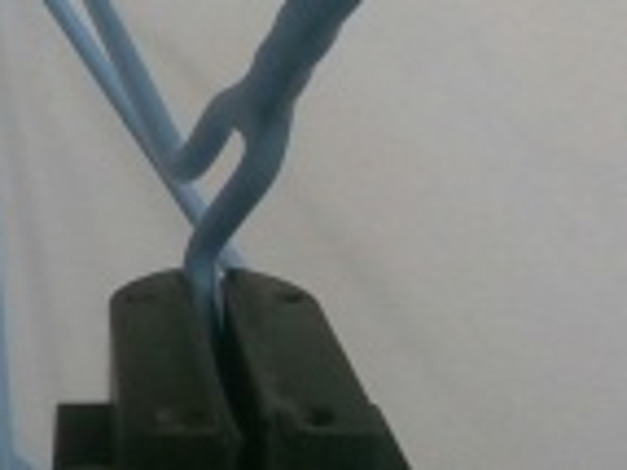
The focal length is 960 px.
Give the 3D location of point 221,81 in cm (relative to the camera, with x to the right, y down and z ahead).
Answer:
(-2.7, -4.3, 27.1)

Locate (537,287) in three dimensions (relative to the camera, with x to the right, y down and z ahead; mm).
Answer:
(57, 15, 270)

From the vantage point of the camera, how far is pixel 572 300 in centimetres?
27.2

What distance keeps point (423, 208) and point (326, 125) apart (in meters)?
0.04

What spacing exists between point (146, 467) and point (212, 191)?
0.18m

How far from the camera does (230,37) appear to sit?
11.00 inches

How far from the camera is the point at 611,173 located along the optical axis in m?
0.30

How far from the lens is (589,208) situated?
0.29 m

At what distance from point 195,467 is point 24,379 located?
0.487 feet

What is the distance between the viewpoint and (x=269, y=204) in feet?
0.84

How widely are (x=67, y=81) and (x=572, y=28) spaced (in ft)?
0.52

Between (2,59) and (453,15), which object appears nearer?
(2,59)

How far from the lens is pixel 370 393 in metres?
0.24

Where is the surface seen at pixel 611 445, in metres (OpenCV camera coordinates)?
(0.072, 0.053, 0.254)

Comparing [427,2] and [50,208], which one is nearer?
[50,208]

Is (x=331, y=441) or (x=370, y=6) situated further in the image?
(x=370, y=6)

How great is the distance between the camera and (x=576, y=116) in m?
0.30

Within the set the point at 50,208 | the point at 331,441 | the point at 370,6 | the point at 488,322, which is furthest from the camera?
the point at 370,6

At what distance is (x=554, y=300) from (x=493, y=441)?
46 millimetres

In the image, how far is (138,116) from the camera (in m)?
0.26

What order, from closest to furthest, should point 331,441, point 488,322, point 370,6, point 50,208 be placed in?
point 331,441
point 50,208
point 488,322
point 370,6

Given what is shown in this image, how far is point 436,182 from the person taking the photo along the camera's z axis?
0.28 metres
